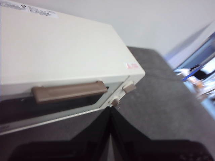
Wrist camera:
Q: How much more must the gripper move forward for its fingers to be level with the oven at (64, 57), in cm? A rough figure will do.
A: 18
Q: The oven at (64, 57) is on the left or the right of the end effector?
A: left
